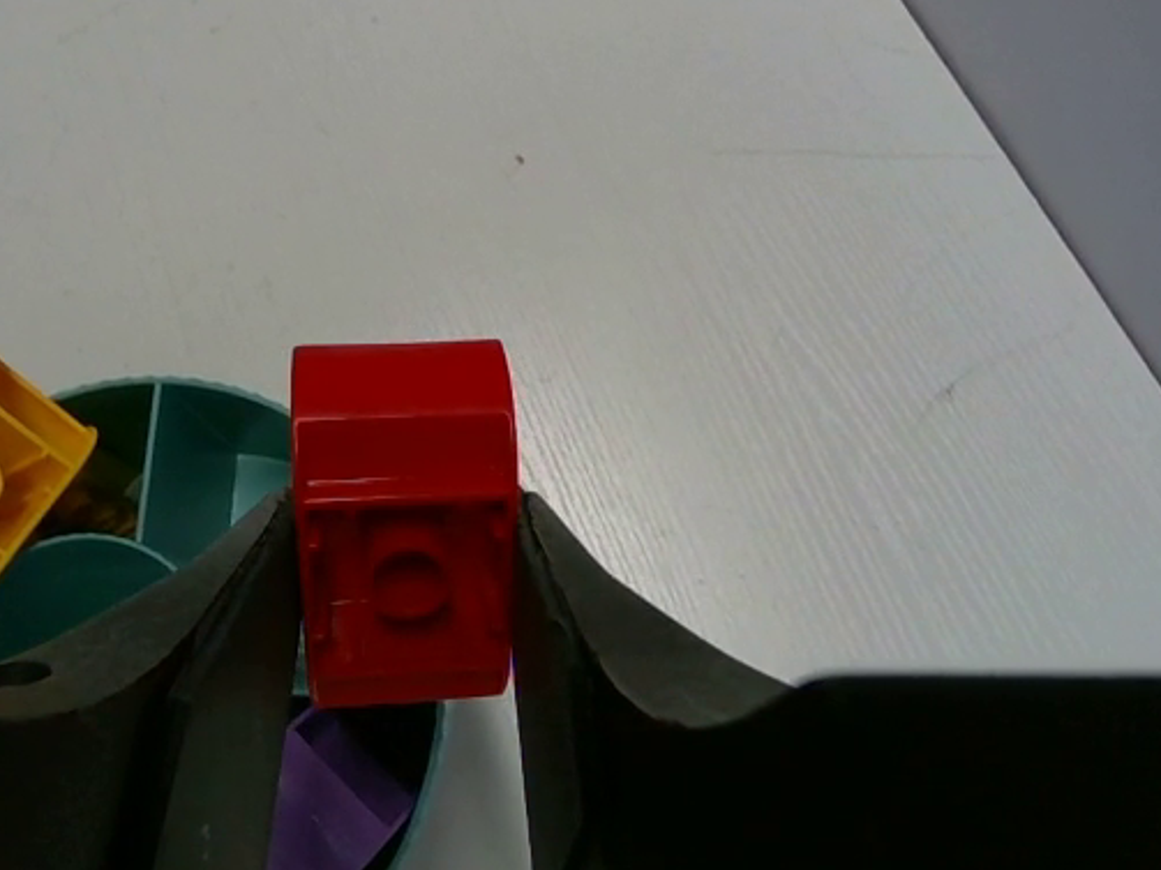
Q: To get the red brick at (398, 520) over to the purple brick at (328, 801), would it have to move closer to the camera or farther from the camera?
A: Farther.
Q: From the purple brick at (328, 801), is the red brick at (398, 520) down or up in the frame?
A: Up.
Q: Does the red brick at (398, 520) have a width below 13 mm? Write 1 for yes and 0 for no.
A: 0
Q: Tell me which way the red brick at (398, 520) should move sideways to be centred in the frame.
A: Right.
